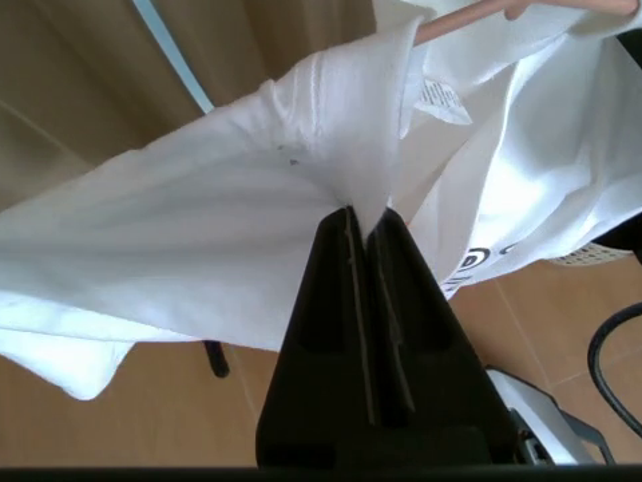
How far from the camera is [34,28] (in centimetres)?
53.5

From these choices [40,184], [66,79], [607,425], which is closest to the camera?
[66,79]

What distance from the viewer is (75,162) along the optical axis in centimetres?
75.9

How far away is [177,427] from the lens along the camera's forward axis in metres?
1.274

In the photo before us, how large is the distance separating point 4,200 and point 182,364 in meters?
0.724

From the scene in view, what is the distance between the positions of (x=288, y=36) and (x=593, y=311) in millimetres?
1136

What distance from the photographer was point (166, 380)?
4.326 feet

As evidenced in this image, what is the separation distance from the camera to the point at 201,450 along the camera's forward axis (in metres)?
1.248

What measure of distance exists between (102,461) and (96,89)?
1.088m

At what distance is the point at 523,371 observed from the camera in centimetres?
121.7

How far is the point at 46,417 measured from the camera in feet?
4.360

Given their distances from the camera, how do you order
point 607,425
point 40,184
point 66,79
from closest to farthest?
1. point 66,79
2. point 40,184
3. point 607,425

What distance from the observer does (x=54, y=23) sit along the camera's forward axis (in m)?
0.544

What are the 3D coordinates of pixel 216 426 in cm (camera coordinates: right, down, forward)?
(-30.5, 53.9, 126.4)

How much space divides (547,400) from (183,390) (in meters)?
0.990

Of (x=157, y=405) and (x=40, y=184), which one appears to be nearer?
(x=40, y=184)

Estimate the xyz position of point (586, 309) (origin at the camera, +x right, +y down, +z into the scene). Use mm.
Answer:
(773, 201, 1247)

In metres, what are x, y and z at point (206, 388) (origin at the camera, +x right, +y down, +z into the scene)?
(-0.341, 0.441, 1.299)

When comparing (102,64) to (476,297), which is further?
(476,297)

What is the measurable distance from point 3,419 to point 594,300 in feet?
5.980

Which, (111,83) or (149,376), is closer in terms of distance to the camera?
(111,83)

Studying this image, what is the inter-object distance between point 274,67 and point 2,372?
1.336 metres

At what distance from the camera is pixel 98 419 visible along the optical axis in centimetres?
130.7
